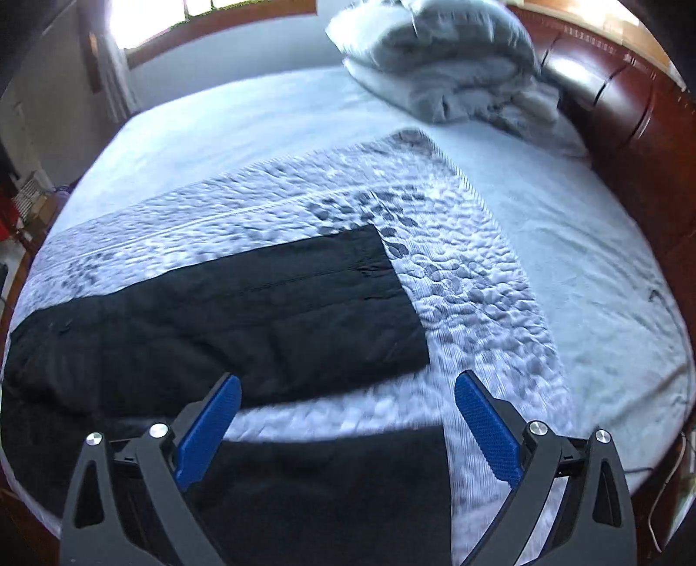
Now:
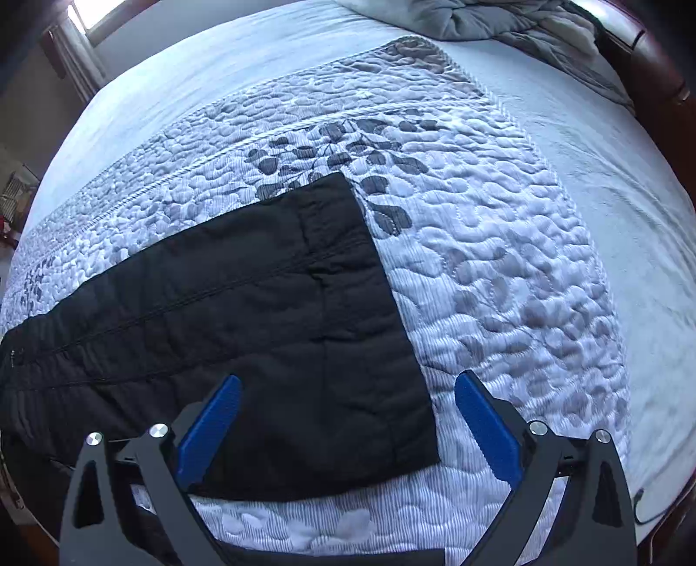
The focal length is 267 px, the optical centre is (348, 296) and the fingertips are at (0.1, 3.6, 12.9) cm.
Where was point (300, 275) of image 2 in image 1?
[354, 271]
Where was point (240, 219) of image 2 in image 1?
[312, 242]
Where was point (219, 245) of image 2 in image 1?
[301, 254]
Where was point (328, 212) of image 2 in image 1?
[367, 243]
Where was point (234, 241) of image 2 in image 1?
[311, 254]
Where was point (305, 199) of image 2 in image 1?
[354, 236]
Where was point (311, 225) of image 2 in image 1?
[359, 248]
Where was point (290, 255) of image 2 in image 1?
[348, 262]
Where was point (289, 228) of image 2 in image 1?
[347, 249]
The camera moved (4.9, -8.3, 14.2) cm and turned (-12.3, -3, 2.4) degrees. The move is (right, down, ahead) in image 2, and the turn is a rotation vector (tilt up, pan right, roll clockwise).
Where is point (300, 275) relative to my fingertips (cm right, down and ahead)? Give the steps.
Match in image 1: (354, 271)
Lens distortion: small
Corrected for the turn = (354, 271) rotated by (12.3, 3, -2.4) degrees = (366, 210)
Parallax in x = 366 - 300 = 66 px
Pixels from centre = 366 - 348 = 18 px
Depth = (focal length * move right - pixels from centre * move ahead) / parallax = (267 * 4.9 - 18 * 14.2) / 66 = (1308.3 - 255.6) / 66 = 1052.7 / 66 = 16.0 cm
Right of the camera = (x - centre x) * depth / focal length = (300 - 348) * 16.0 / 267 = -2.9 cm
Down from the camera = (y - centre y) * depth / focal length = (275 - 296) * 16.0 / 267 = -1.3 cm
Offset = (right, down, depth) - fingertips = (-2.9, -1.3, 16.0) - (0.1, 3.6, 12.9) = (-3.0, -4.9, 3.1) cm
Between the fingers? no
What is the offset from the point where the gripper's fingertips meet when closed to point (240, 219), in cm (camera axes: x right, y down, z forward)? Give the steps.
Match in image 1: (312, 242)
Lens distortion: too large to triangulate
Estimated depth ~ 18.1 cm
Right of the camera ~ -8.0 cm
Down from the camera ~ -5.7 cm
Offset = (right, down, depth) - fingertips = (-8.0, -5.7, 18.1) - (0.1, 3.6, 12.9) = (-8.1, -9.3, 5.2) cm
Between the fingers? no
